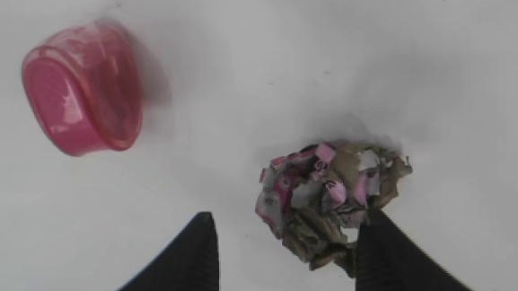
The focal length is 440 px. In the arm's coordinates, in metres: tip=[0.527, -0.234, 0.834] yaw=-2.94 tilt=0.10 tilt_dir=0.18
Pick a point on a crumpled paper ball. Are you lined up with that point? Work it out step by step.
Crumpled paper ball: pixel (328, 193)
Going straight down, the gripper lands at: (291, 167)
Error right in the picture ≈ 0.013 m
Error up in the picture ≈ -0.009 m
Picture right, in the arm's axes = (cos(yaw), sin(yaw)) = (cos(-2.94), sin(-2.94)) = (-0.980, -0.200)
Picture up, in the arm's axes = (-sin(yaw), cos(yaw)) = (0.200, -0.980)
Move = error right × picture right + error up × picture up = 0.013 × (-0.980, -0.200) + (-0.009) × (0.200, -0.980) = (-0.015, 0.006) m
New position = tip + move = (0.527, -0.234) + (-0.015, 0.006) = (0.512, -0.228) m
Distance to move = √((-0.015)² + 0.006²) = 0.016 m
Lined up (within 0.02 m)? 0.016 < 0.02, so yes
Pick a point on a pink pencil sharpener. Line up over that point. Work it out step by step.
Pink pencil sharpener: pixel (83, 98)
Going straight down, the gripper lands at: (291, 167)
Error right in the picture ≈ -0.058 m
Error up in the picture ≈ 0.029 m
Picture right, in the arm's axes = (cos(yaw), sin(yaw)) = (cos(-2.94), sin(-2.94)) = (-0.980, -0.200)
Picture up, in the arm's axes = (-sin(yaw), cos(yaw)) = (0.200, -0.980)
Move = error right × picture right + error up × picture up = -0.058 × (-0.980, -0.200) + 0.029 × (0.200, -0.980) = (0.063, -0.017) m
New position = tip + move = (0.527, -0.234) + (0.063, -0.017) = (0.590, -0.251) m
Distance to move = √(0.063² + (-0.017)²) = 0.065 m
Lined up already (within 0.02 m)? 0.065 ≥ 0.02, so no
